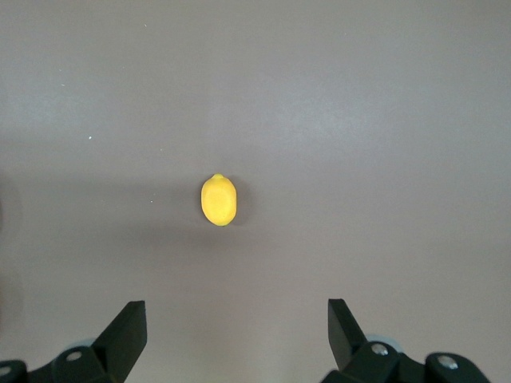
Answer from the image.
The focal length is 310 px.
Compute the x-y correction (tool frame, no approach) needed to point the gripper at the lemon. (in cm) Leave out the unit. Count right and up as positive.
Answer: -5.0, 2.1
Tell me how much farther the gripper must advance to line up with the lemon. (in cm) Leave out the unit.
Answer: 35.9
